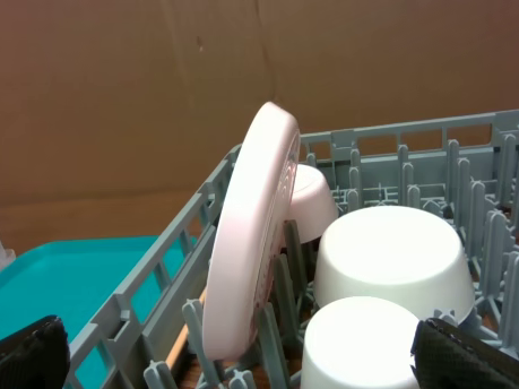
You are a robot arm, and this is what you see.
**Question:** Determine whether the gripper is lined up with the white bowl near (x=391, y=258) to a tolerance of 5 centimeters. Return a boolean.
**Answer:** false

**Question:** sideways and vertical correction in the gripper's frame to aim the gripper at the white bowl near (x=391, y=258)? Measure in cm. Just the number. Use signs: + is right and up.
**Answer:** [10.1, -6.5]

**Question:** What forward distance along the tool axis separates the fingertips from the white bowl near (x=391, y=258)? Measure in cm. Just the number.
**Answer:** 13.7

